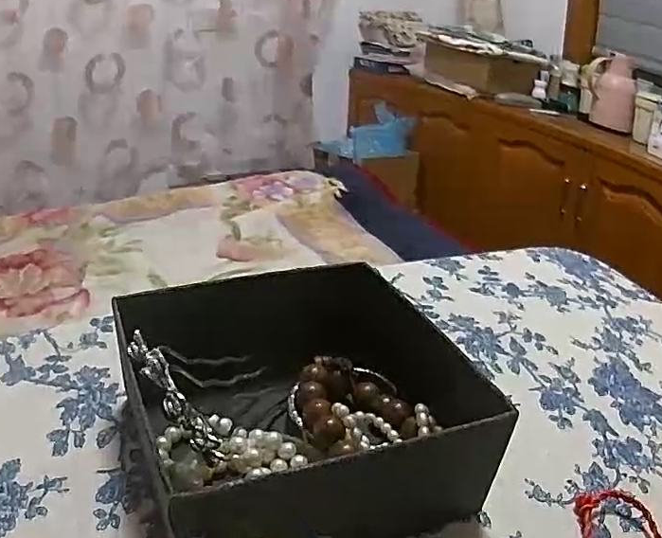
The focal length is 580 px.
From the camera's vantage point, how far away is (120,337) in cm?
22.2

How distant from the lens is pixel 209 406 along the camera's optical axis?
270 mm

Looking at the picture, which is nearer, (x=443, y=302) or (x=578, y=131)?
(x=443, y=302)

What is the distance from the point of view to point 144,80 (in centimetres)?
192.6

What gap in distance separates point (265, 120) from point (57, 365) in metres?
1.997

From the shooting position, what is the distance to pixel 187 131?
6.801 feet

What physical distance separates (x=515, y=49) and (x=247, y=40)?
933 mm

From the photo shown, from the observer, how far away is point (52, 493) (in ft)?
0.695

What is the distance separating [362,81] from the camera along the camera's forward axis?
2.258m

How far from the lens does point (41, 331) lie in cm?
32.1

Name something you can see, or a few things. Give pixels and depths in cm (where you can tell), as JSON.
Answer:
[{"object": "floral cover", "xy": [36, 269], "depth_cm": 102.8}, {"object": "wooden cabinet", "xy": [566, 174], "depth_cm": 152.2}, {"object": "black open box", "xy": [481, 421]}]

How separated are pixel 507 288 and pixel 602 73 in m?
1.503

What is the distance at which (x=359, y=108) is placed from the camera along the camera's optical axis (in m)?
2.299

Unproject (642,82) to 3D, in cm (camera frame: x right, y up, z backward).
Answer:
(101.7, 66.5, -166.2)

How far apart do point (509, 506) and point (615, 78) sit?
1.683 metres

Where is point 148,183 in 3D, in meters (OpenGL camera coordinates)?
(-0.659, 0.336, -2.076)

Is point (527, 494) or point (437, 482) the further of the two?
point (527, 494)

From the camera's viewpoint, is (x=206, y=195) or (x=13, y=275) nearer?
(x=13, y=275)
